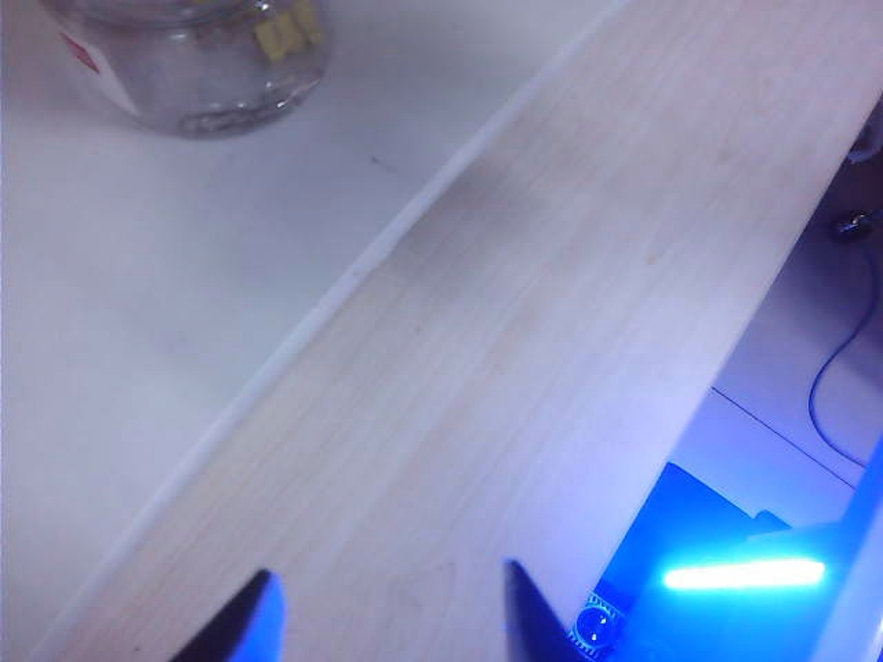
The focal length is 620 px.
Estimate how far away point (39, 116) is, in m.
0.24
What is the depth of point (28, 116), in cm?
23.8
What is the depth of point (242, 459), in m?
0.27
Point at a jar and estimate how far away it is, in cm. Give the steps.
Pixel: (195, 68)
Opposite edges: (76, 68), (324, 68)
Apparent size = 324 - 76 = 248 px
Actual size ≈ 9.6 cm
Distance = focal length × actual size / apparent size = 620 × 9.6 / 248 = 24.0 cm
